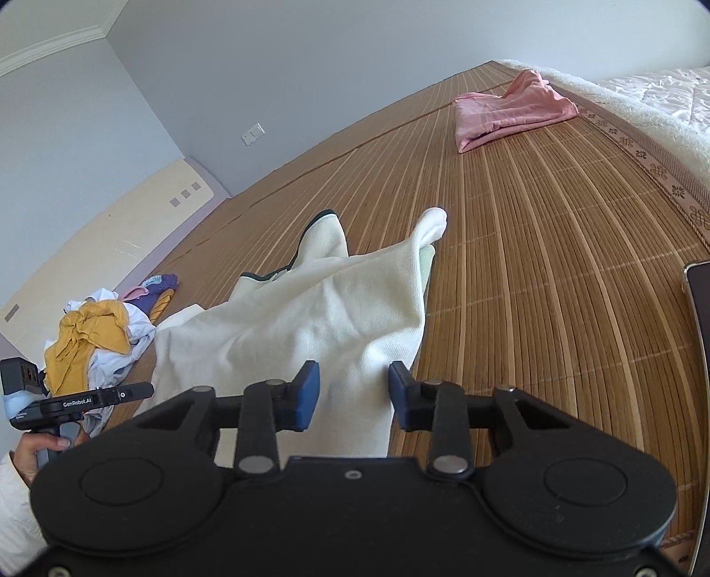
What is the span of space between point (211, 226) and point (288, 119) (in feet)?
2.712

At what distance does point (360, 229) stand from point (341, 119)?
5.369ft

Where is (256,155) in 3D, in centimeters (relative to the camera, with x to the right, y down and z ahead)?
(-64.0, -90.9, 202.0)

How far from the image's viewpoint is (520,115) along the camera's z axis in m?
0.332

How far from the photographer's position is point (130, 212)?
1.646 m

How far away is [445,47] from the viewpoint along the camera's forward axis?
1276 mm

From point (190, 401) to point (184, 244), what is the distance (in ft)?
6.043

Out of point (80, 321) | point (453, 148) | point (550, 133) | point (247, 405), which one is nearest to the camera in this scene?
point (247, 405)

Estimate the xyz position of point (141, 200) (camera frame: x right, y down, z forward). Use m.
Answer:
(-1.330, -0.571, 1.725)

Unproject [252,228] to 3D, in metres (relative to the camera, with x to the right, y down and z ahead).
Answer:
(-0.232, -0.144, 0.739)

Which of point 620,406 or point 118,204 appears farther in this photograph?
point 118,204

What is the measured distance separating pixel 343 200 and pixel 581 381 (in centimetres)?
42.3

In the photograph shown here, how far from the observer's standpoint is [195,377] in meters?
0.254

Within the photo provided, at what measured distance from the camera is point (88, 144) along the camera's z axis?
1.470 metres

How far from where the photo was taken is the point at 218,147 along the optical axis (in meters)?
2.044

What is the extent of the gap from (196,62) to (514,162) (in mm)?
2262

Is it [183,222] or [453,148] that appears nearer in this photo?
[453,148]

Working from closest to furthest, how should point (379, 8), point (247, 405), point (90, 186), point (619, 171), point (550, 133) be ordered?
1. point (247, 405)
2. point (619, 171)
3. point (550, 133)
4. point (379, 8)
5. point (90, 186)

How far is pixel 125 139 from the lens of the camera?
1.716 meters

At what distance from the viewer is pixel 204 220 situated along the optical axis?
200.2 cm

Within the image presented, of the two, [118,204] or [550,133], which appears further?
[118,204]

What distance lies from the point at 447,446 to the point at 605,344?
0.371 feet

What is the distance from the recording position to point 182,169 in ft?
6.630
